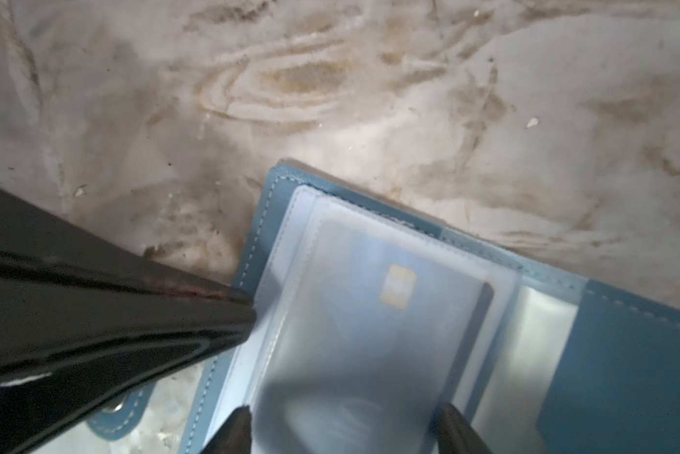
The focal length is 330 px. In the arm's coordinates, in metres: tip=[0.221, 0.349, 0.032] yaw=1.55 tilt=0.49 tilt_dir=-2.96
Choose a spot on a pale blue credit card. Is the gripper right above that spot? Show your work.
Pale blue credit card: pixel (389, 312)
Spot straight below the gripper: (349, 416)
Offset right in the picture ≈ 0.012 m
Offset up in the picture ≈ 0.029 m
Picture right, in the arm's axes = (cos(yaw), sin(yaw)) = (cos(1.55), sin(1.55)) = (0.021, 1.000)
Picture up, in the arm's axes = (-sin(yaw), cos(yaw)) = (-1.000, 0.021)
Move = offset right * picture right + offset up * picture up = 0.012 * (0.021, 1.000) + 0.029 * (-1.000, 0.021) = (-0.029, 0.013) m
New position = tip + move = (0.221, 0.349) + (-0.029, 0.013) = (0.192, 0.362) m
Distance to move = sqrt((-0.029)^2 + 0.013^2) = 0.032 m
Lined up (within 0.02 m)? 0.032 >= 0.02, so no
